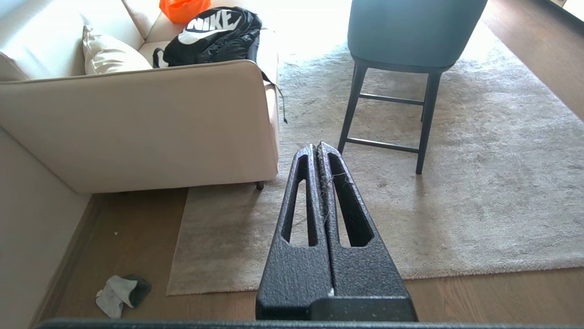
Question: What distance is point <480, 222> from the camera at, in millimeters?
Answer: 1160 millimeters

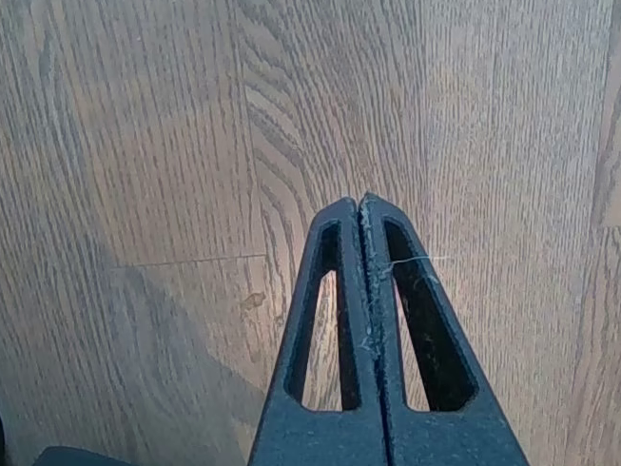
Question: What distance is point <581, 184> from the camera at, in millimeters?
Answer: 447 millimeters

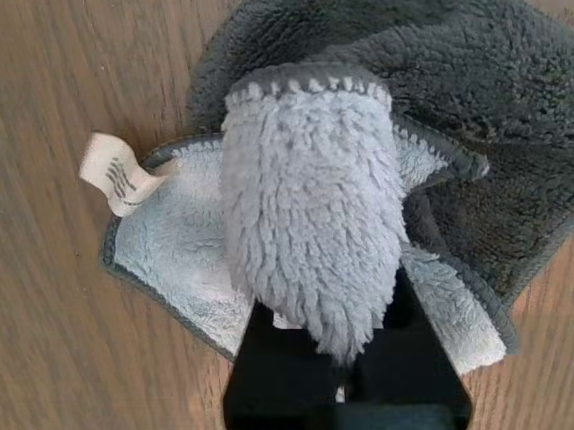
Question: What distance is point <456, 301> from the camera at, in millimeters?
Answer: 120 millimeters

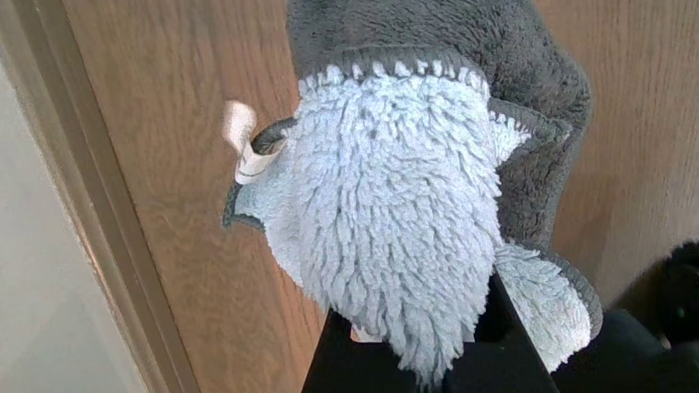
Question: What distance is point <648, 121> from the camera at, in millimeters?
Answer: 442 millimeters

